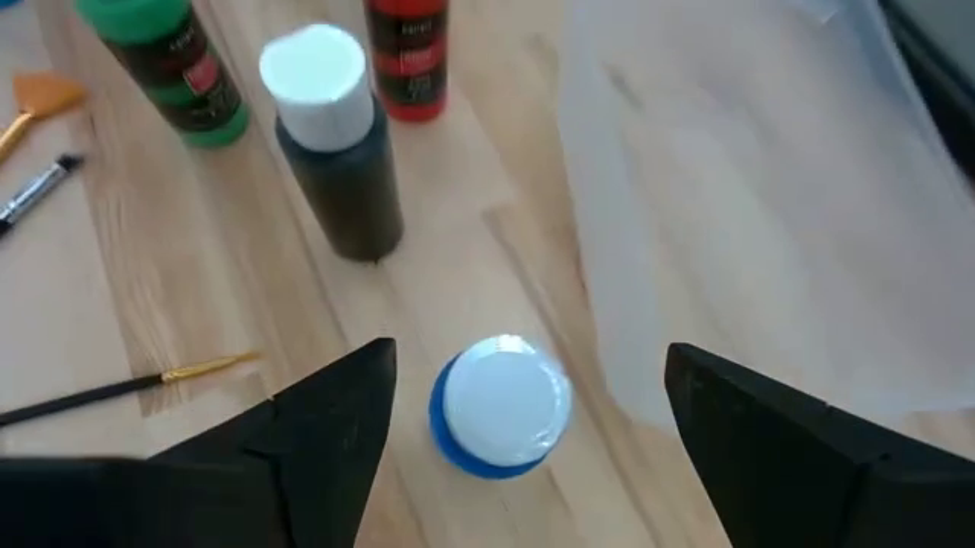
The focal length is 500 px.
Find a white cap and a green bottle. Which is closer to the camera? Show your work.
White cap: pixel (313, 60), depth ≈ 12.4 cm
Green bottle: pixel (150, 31), depth ≈ 16.9 cm
Compare the depths: 12.4 < 16.9
Closer to the camera: white cap
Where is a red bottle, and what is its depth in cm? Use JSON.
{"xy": [401, 55], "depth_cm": 20.0}
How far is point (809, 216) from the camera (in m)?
0.243
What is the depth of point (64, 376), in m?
0.187
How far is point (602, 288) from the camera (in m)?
0.220
